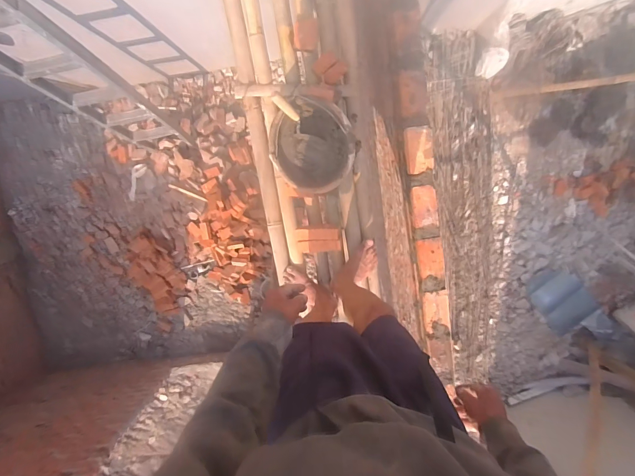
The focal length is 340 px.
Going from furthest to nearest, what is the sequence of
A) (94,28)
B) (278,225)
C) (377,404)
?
(94,28) > (278,225) > (377,404)

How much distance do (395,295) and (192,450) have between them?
1.568 metres

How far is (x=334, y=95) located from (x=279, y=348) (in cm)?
84.1

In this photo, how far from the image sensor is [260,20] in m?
1.112

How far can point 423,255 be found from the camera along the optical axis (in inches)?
46.39

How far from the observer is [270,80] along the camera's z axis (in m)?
1.156

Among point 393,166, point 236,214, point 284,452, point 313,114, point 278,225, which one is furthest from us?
point 236,214

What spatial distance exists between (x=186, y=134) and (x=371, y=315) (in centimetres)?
239.0

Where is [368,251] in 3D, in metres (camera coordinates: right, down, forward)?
(0.187, 0.048, 1.246)

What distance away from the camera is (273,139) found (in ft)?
3.455

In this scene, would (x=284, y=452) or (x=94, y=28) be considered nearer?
(x=284, y=452)

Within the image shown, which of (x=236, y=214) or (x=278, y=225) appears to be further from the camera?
(x=236, y=214)

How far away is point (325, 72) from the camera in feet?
3.710

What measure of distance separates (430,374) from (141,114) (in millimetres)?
2366

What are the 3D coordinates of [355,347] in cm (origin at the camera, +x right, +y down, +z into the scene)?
(8.0, 23.3, 72.0)

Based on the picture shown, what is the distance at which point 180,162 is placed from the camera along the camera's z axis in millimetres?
2716

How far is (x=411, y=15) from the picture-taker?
1011 mm

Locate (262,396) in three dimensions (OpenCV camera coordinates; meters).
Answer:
(-0.077, 0.223, 0.478)

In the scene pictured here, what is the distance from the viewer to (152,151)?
103.11 inches

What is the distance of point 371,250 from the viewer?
1247mm

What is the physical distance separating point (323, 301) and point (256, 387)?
0.796 metres

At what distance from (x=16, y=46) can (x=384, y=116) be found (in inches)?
82.50

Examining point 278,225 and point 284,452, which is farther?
point 278,225
